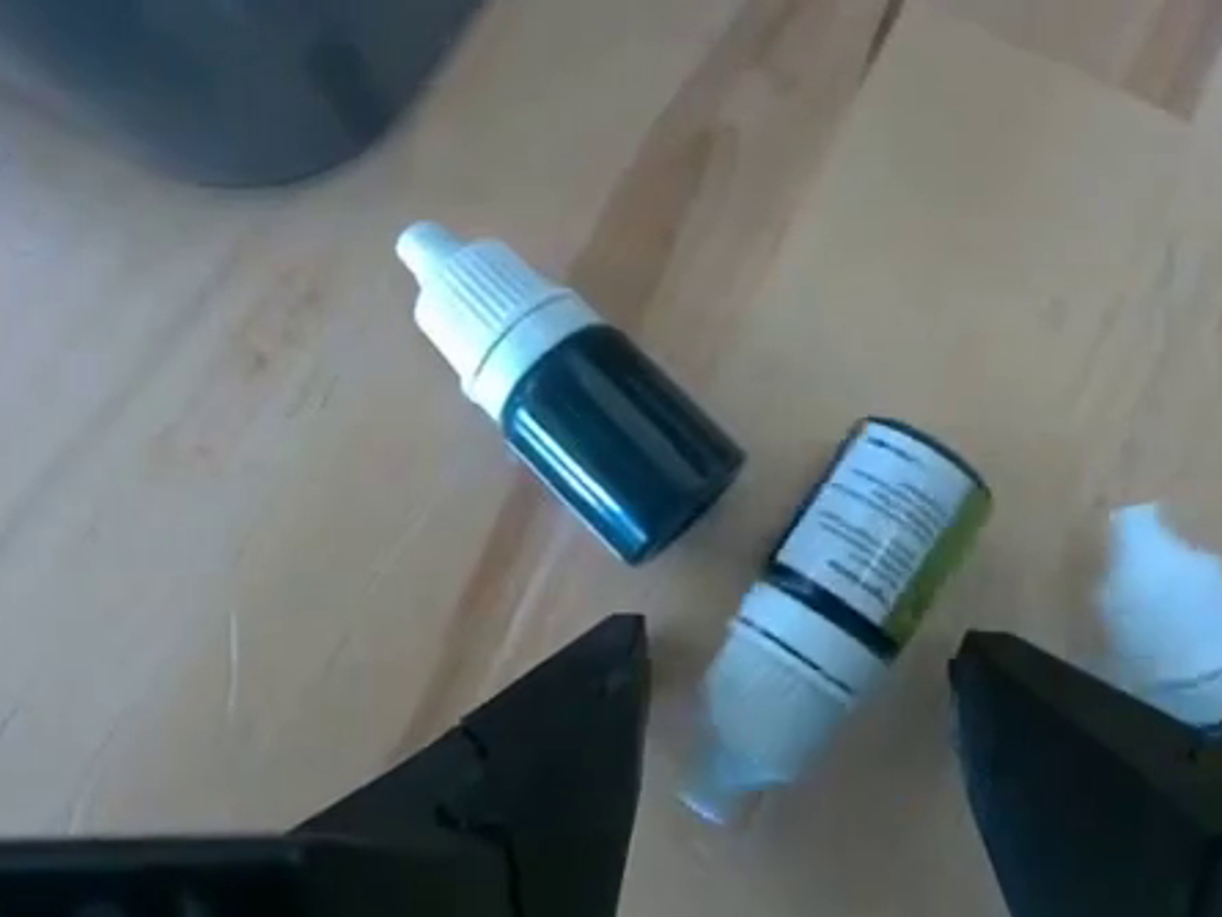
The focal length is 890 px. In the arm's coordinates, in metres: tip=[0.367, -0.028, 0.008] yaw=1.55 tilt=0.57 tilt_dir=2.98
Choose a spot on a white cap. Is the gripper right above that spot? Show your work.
White cap: pixel (498, 317)
Spot straight below the gripper: (803, 658)
Error right in the image ≈ -0.038 m
Error up in the image ≈ 0.041 m
Image right, in the arm's axes = (cos(yaw), sin(yaw)) = (cos(1.55), sin(1.55)) = (0.021, 1.000)
Image up, in the arm's axes = (-sin(yaw), cos(yaw)) = (-1.000, 0.021)
Move = error right × image right + error up × image up = -0.038 × (0.021, 1.000) + 0.041 × (-1.000, 0.021) = (-0.042, -0.037) m
New position = tip + move = (0.367, -0.028) + (-0.042, -0.037) = (0.325, -0.065) m
Length of the move = √((-0.042)² + (-0.037)²) = 0.056 m
Lined up (within 0.02 m)? 0.056 ≥ 0.02, so no
